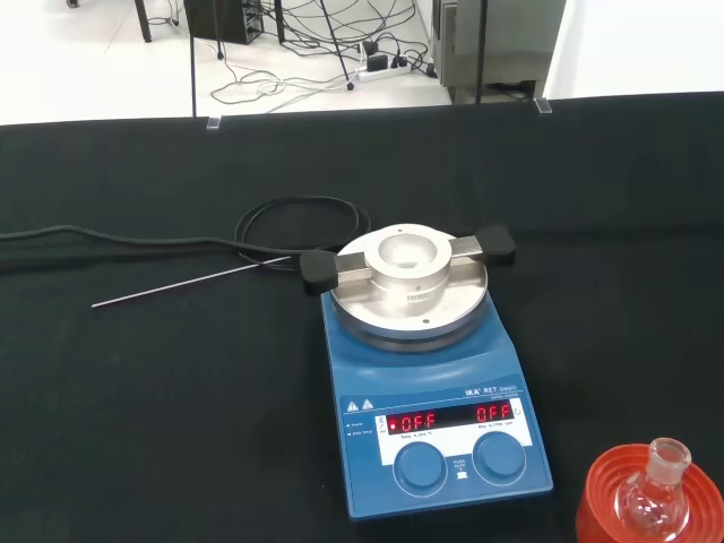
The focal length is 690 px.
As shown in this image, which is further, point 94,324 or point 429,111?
point 429,111

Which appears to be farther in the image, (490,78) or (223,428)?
(490,78)

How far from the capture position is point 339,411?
55.4cm

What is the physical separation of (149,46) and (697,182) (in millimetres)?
2528

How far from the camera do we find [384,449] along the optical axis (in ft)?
1.76

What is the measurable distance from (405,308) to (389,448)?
0.12 meters

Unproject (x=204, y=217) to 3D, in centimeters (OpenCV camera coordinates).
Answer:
(-19.7, -6.7, 84.5)

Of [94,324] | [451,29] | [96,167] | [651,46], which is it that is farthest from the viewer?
[451,29]

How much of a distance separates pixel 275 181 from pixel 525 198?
0.32 meters

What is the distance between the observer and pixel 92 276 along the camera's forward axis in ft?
2.50

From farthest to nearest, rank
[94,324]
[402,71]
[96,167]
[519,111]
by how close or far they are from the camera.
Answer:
[402,71], [519,111], [96,167], [94,324]

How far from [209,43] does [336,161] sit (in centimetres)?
220.8

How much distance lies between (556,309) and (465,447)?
0.23 m

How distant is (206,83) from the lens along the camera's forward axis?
103.58 inches

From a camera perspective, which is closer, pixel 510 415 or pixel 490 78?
pixel 510 415

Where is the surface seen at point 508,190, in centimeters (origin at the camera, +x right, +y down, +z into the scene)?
(18.1, -10.4, 87.7)

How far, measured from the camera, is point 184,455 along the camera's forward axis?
58.6cm

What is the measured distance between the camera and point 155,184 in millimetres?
901

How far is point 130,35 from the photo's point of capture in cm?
297.8

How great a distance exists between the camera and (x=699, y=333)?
0.68 metres

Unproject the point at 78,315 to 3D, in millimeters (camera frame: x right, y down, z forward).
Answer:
(-295, 44, 717)

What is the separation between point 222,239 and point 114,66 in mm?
2251

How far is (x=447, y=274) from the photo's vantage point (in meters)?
0.60
